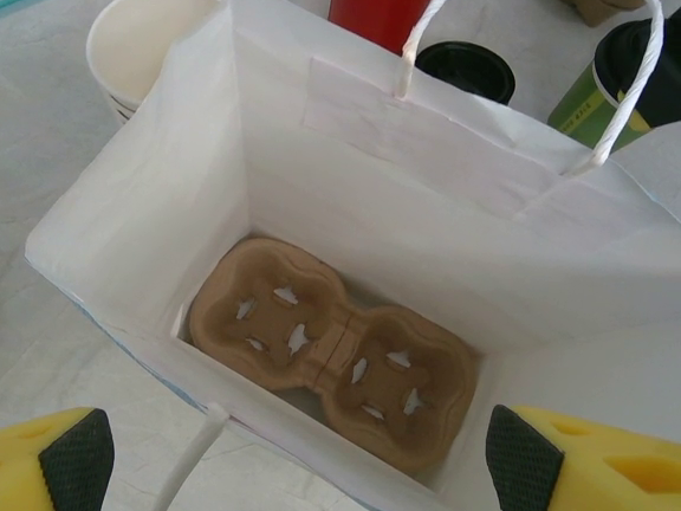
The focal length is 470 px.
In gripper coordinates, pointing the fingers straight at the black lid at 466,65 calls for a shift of 15.9 cm to the right and 4.3 cm up.
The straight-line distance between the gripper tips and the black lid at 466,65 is 42.9 cm.
